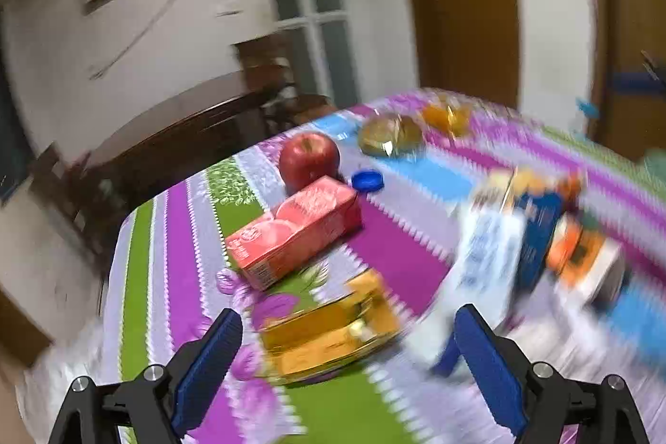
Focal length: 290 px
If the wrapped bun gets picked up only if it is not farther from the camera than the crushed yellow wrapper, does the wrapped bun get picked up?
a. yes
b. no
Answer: b.
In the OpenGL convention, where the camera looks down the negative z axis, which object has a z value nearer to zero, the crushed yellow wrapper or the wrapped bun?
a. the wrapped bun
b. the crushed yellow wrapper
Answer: b.
